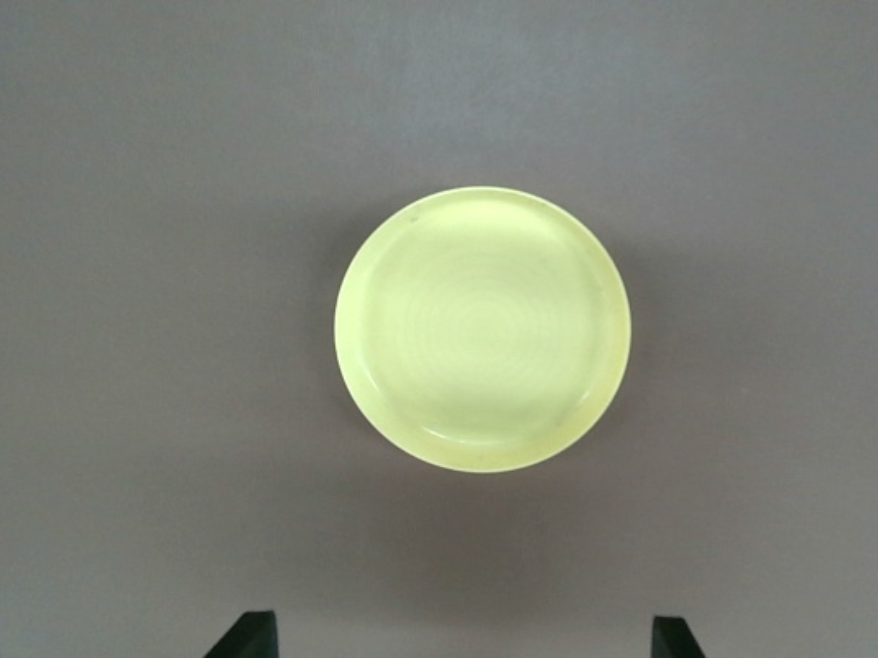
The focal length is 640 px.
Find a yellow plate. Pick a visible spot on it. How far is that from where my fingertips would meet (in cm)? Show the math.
Where the fingertips would meet: at (470, 629), depth ≈ 16.4 cm
Yellow plate: at (484, 328), depth ≈ 41.3 cm
Ahead = object depth - fingertip depth = 41.3 - 16.4 = 24.9 cm
Right of the fingertips ≈ -0.7 cm
Down from the fingertips ≈ -10.4 cm
Straight-line distance = sqrt(ahead^2 + right^2 + down^2) = sqrt(24.9^2 + (-0.7)^2 + (-10.4)^2) = 27.0 cm
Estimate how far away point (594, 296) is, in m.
0.407
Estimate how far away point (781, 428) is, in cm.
44.6
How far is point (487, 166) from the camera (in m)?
0.380
